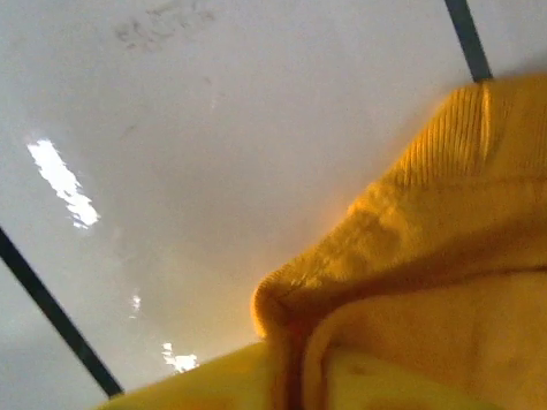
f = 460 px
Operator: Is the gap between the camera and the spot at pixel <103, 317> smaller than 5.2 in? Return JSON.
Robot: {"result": true}
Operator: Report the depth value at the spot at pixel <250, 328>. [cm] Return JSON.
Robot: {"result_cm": 10.0}
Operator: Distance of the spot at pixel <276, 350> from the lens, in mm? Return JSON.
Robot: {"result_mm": 89}
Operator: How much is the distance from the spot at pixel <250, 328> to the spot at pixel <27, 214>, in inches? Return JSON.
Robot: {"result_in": 2.0}
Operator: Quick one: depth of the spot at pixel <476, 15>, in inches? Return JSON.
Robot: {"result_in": 3.3}
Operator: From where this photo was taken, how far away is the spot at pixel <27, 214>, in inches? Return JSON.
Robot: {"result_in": 3.6}
